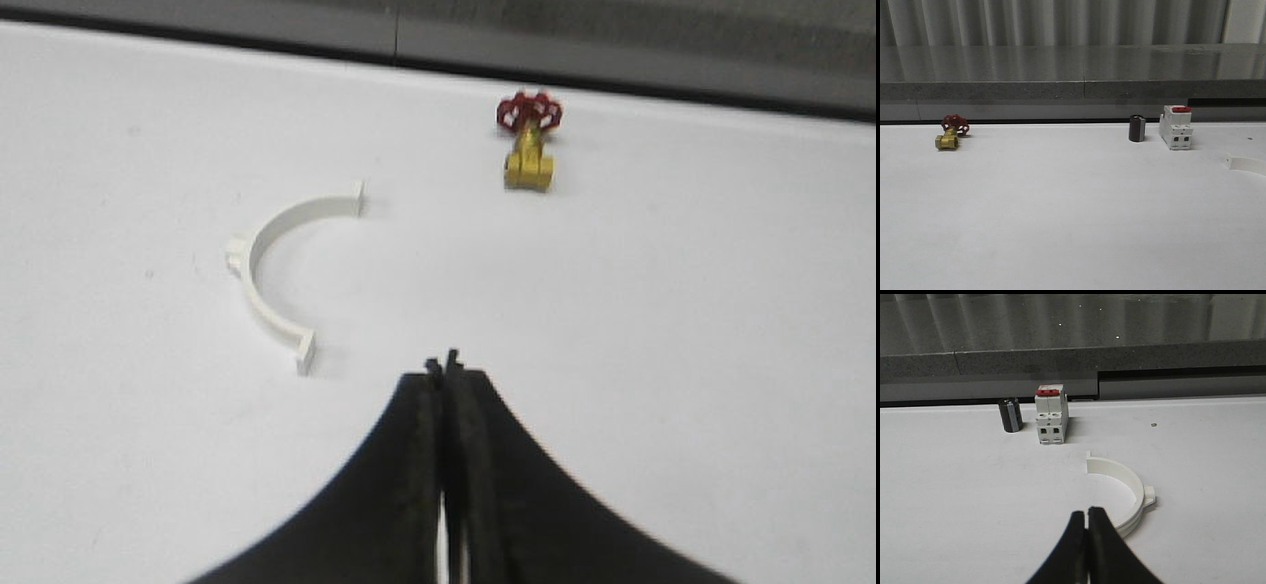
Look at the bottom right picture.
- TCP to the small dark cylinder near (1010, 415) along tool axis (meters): 0.365
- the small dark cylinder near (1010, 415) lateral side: left
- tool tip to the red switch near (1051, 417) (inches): 13.1
